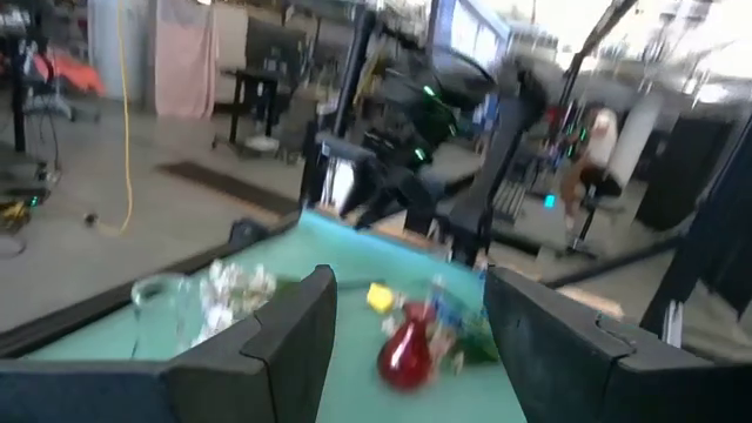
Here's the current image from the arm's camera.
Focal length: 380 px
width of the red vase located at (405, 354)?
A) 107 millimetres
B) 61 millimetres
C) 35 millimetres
B) 61 millimetres
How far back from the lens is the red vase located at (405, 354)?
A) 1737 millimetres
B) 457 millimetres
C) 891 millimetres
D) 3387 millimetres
B) 457 millimetres
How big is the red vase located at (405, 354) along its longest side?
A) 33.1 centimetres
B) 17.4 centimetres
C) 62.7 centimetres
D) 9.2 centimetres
D) 9.2 centimetres
